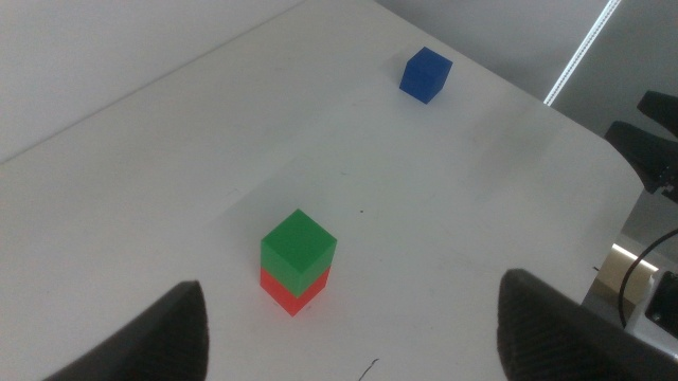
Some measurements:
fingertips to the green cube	12 inches.
